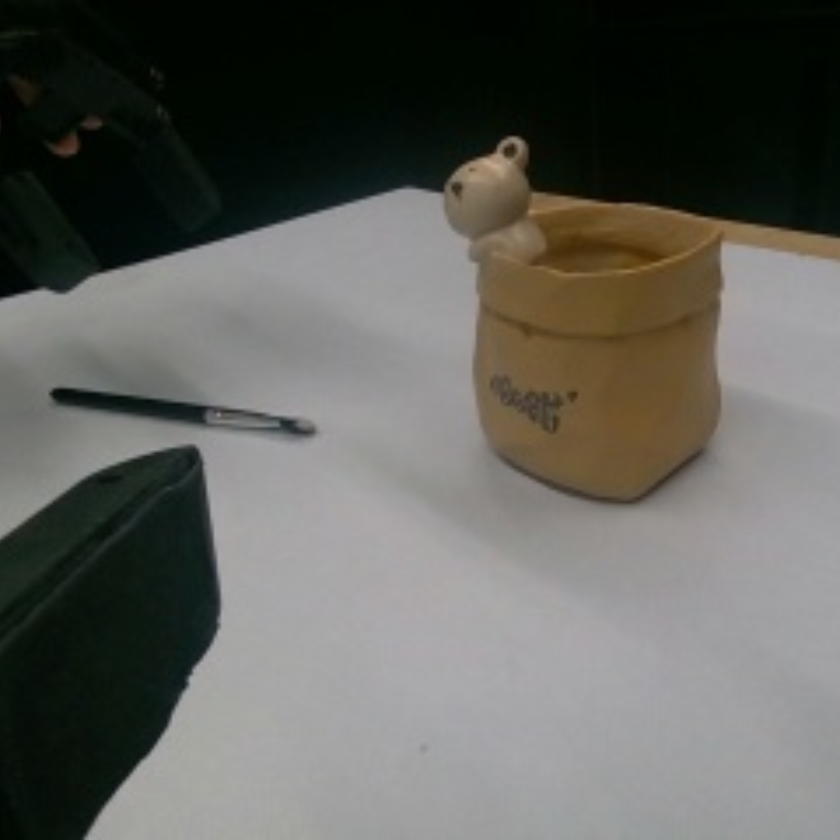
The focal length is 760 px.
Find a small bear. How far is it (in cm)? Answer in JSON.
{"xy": [484, 194], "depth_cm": 22.5}
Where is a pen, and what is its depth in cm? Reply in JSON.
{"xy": [211, 414], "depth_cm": 32.1}
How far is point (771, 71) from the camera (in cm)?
137.6
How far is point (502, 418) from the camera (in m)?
0.253
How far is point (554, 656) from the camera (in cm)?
19.1
